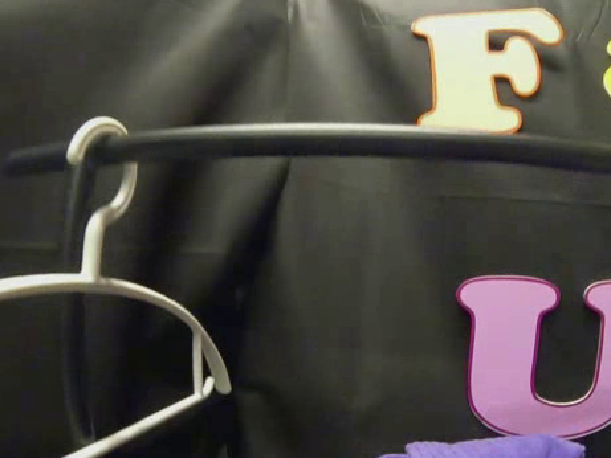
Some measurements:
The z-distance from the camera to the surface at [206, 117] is 52.6 centimeters.
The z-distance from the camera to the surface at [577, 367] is 47.0 centimeters.
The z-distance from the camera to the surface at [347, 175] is 62.6 centimeters.
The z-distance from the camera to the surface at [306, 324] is 57.5 centimeters.
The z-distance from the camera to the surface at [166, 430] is 43.3 centimeters.
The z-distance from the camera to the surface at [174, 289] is 46.2 centimeters.
